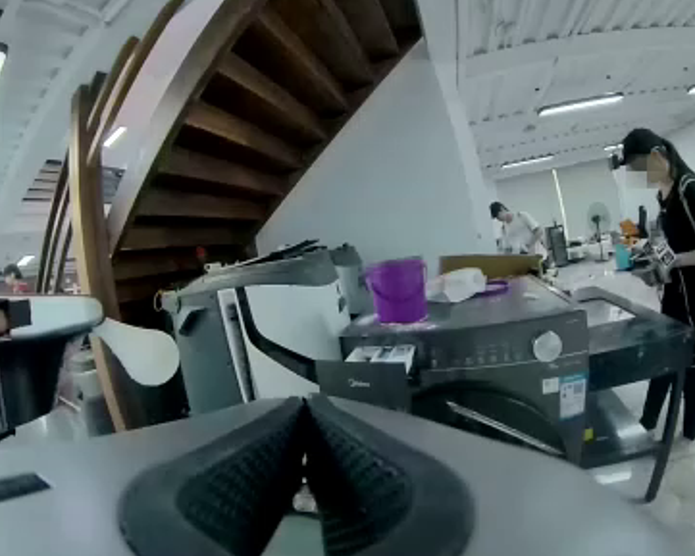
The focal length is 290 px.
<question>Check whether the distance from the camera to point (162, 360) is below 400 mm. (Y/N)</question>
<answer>Y</answer>
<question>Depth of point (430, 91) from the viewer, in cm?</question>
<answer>184.1 cm</answer>
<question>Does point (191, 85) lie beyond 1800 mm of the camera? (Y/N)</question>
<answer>N</answer>
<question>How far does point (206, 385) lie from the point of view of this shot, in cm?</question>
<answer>101.9 cm</answer>
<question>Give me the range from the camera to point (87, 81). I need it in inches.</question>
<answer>42.7 in</answer>
